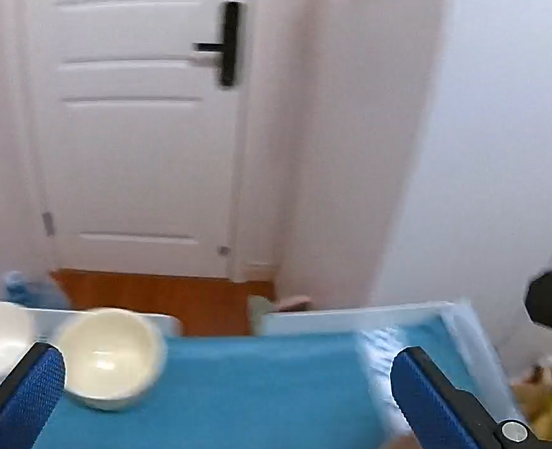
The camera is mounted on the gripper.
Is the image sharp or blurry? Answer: Blurry, especially the background
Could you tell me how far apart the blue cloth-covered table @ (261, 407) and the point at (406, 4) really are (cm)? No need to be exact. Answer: Around 56 cm, point to point.
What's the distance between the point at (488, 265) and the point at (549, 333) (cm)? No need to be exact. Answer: Around 41 cm, point to point.
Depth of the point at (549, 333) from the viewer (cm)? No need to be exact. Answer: About 79 cm from the camera.
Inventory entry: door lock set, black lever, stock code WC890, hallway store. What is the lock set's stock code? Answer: The lock set's stock code is WC890.
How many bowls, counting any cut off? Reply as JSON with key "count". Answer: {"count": 2}
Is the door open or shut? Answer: The door is shut.
